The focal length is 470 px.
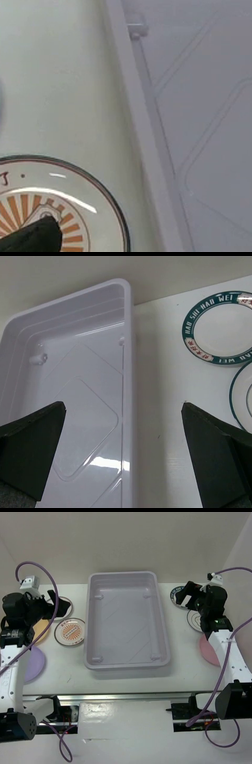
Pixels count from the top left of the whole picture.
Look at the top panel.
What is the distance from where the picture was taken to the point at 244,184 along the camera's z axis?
51.0 centimetres

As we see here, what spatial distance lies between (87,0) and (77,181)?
23.2 centimetres

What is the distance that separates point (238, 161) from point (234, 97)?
0.279 feet

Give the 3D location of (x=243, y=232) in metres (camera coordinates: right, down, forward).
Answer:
(0.124, 0.113, 0.483)

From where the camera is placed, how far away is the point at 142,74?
1.803ft

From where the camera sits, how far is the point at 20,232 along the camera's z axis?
0.442 ft

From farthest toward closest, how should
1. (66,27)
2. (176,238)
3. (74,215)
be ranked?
(66,27) > (74,215) > (176,238)

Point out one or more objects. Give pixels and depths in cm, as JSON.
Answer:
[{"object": "countertop", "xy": [45, 27], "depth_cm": 55.6}]

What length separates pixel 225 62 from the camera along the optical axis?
22.91 inches

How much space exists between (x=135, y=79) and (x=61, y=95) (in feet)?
0.425

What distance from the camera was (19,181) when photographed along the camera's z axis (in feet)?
1.513

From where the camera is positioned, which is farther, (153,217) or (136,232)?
(136,232)

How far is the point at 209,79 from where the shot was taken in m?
0.566

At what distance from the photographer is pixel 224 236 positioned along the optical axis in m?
0.478

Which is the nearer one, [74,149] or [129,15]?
[74,149]

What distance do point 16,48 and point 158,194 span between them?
253 mm

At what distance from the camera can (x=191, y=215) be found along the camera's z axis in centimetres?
48.3

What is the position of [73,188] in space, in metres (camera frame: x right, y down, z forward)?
(-0.049, 0.061, 0.466)
